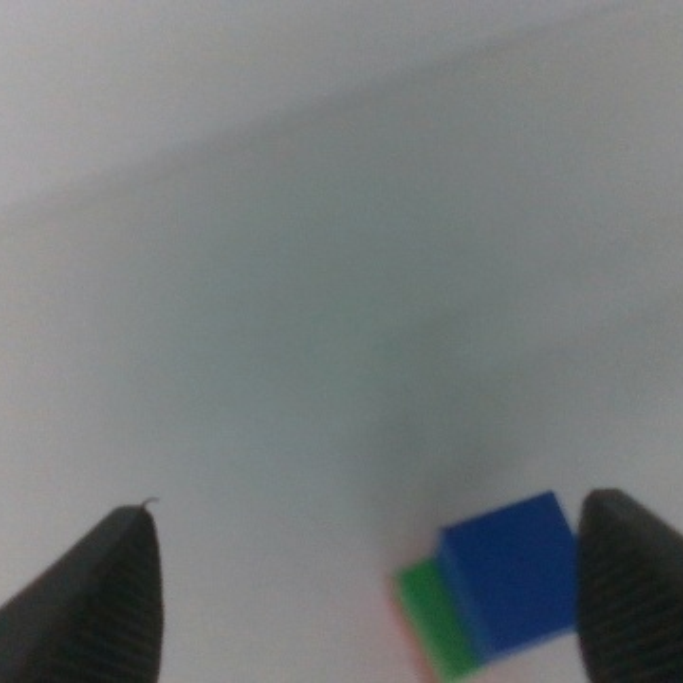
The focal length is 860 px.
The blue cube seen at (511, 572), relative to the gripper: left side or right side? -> right
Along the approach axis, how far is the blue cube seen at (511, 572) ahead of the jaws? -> 17.5 centimetres
